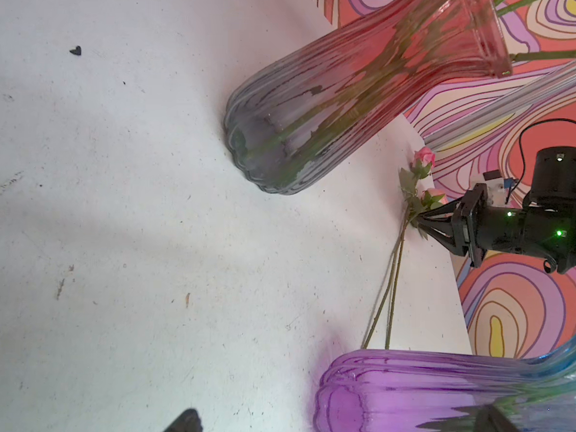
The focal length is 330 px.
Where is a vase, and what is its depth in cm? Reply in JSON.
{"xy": [314, 106], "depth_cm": 24.8}
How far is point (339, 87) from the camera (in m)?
0.240
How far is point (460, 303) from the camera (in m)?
0.737
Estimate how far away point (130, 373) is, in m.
0.181
